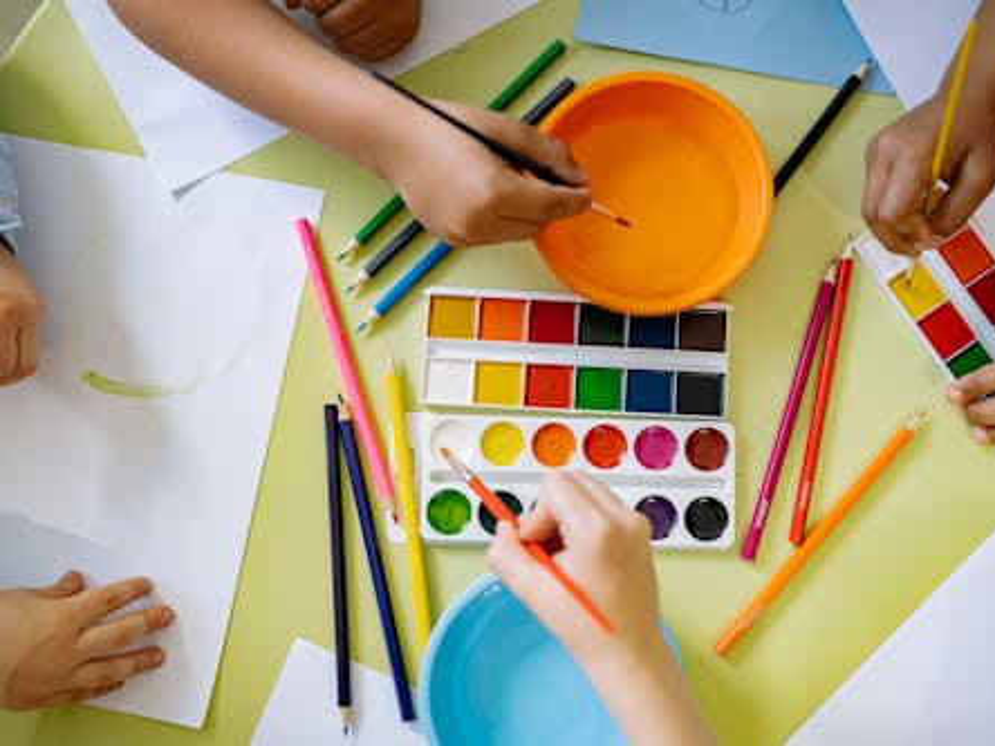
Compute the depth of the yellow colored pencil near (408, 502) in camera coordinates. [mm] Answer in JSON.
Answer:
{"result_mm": 826}
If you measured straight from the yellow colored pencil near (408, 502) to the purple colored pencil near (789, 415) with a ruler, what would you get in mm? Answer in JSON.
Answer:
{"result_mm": 217}
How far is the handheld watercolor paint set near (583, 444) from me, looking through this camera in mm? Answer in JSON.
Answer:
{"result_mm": 841}
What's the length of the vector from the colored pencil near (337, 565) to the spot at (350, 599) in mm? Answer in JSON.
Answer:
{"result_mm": 21}
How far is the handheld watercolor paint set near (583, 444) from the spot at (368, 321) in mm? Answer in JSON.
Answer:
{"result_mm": 138}
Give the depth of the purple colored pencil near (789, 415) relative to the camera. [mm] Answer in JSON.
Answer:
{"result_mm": 842}
